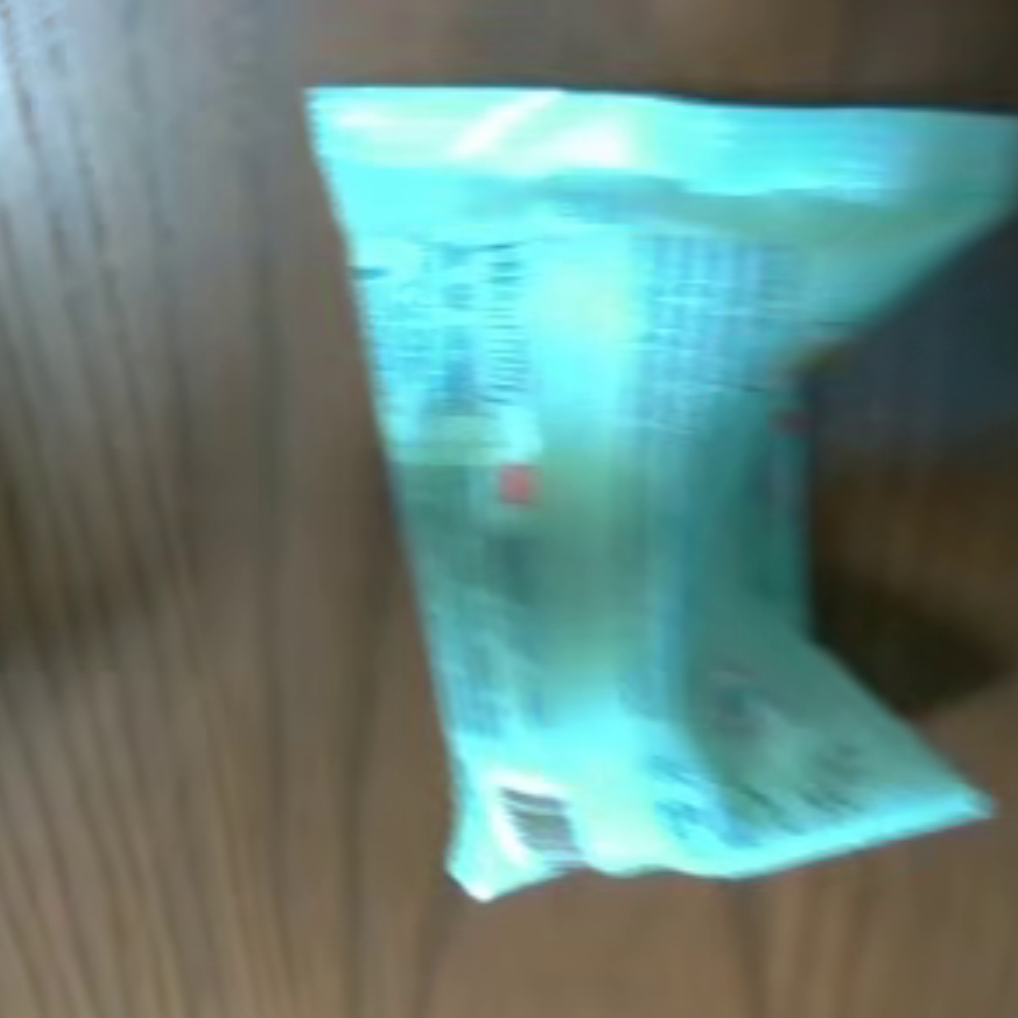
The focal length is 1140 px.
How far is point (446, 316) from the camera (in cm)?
14.4
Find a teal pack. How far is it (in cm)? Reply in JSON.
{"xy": [659, 491], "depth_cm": 13.5}
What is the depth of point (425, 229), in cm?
14.3
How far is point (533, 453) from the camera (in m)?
0.141
